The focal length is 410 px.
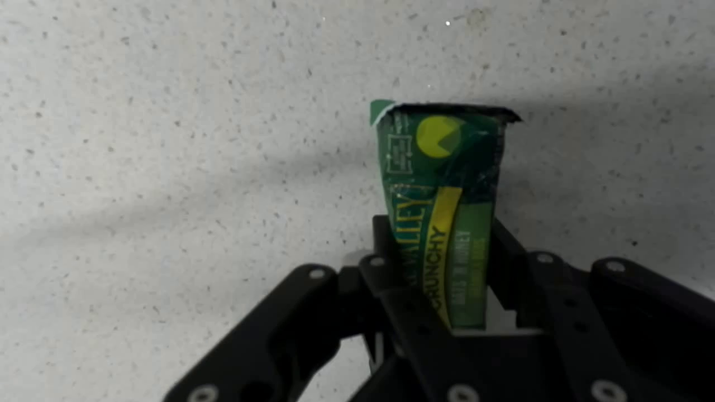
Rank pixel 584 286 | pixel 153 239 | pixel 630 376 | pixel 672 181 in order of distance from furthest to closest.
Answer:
pixel 153 239, pixel 672 181, pixel 584 286, pixel 630 376

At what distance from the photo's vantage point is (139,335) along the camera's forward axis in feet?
0.781

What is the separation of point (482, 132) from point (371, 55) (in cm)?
6.5

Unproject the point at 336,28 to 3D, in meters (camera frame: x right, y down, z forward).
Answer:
(-0.010, -0.070, 0.166)

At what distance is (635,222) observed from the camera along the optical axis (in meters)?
0.194

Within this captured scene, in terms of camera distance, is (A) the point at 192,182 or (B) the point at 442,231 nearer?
(B) the point at 442,231

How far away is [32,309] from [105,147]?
0.387ft

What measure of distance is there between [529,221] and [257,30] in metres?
0.149

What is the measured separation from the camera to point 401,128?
0.132 meters

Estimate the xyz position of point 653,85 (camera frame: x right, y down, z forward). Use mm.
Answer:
(121, -48, 169)

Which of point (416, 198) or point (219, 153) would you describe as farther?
point (219, 153)

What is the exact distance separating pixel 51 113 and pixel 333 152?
0.422ft

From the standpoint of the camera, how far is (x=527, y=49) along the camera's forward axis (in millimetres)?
166

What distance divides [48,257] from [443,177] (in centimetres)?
21.4

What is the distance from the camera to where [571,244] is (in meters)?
0.199

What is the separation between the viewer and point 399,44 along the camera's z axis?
6.59 inches

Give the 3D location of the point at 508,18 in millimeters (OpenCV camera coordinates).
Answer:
(58, -72, 162)

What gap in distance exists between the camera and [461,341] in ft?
0.311

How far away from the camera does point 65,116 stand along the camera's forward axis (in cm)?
18.6

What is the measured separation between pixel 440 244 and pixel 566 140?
0.084m

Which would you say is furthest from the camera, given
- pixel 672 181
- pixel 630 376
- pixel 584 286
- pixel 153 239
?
pixel 153 239

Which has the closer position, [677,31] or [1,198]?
[677,31]

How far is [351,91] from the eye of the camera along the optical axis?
6.92 inches
